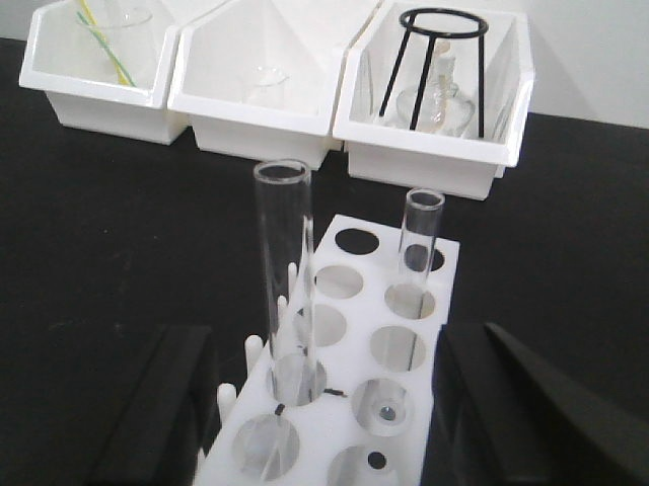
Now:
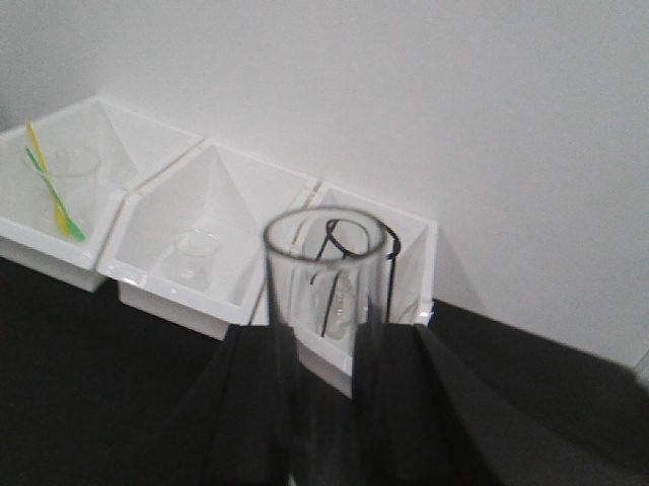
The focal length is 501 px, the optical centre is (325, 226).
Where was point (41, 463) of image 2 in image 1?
[150, 274]
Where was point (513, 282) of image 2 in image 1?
[625, 68]
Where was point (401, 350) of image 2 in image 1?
on the gripper
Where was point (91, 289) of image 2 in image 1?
[168, 139]
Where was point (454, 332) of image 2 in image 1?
[562, 137]
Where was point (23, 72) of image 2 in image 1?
out of view
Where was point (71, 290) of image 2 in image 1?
[149, 145]
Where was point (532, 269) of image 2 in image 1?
[647, 45]
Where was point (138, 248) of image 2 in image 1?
[204, 87]
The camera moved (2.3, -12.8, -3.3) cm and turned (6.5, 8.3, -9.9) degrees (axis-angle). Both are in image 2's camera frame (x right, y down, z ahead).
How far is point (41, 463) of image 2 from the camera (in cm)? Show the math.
In image 1: (150, 274)
Lens distortion: small
Corrected for the turn = (150, 274) rotated by (-6.5, -8.3, 9.9) degrees = (49, 297)
Shift in y = 297 − 463 = -166 px
Pixels from centre = 297 − 226 = 71 px
Depth = (focal length × move down − pixels from centre × move ahead) ÷ shift = (501 × (-12.8) − 71 × (-3.3)) ÷ (-166) = (-6412.8 − (-234.3)) ÷ (-166) = -6178.5 ÷ (-166) = 37.2 cm
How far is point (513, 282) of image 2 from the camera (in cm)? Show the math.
In image 1: (625, 68)
Lens distortion: small
Corrected for the turn = (625, 68) rotated by (-6.5, -8.3, 9.9) degrees = (544, 180)
Shift in y = 180 − 282 = -102 px
Pixels from centre = 180 − 226 = -46 px
Depth = (focal length × move down − pixels from centre × move ahead) ÷ shift = (501 × (-12.8) − (-46) × (-3.3)) ÷ (-102) = (-6412.8 − 151.8) ÷ (-102) = -6564.6 ÷ (-102) = 64.4 cm
